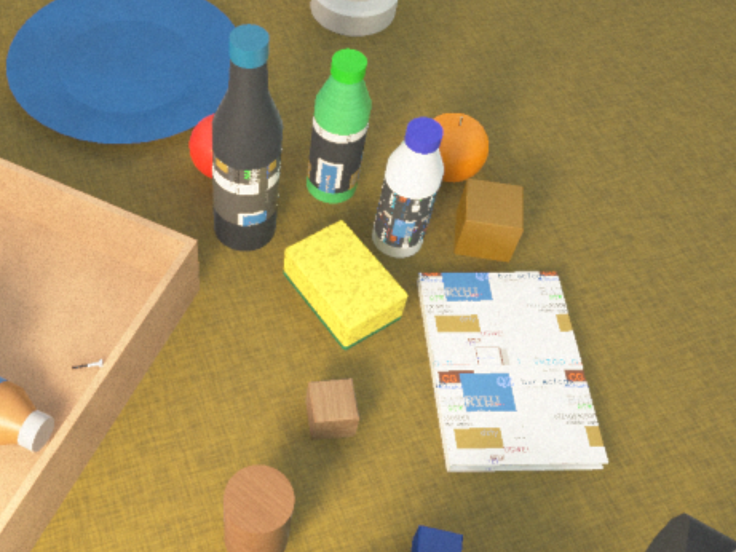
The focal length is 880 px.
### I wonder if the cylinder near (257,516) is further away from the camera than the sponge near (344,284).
No.

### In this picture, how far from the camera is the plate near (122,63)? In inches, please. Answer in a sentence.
It's 37.1 inches away.

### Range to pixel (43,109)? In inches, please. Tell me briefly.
Approximately 34.5 inches.

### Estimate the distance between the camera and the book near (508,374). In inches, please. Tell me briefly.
Around 30.3 inches.

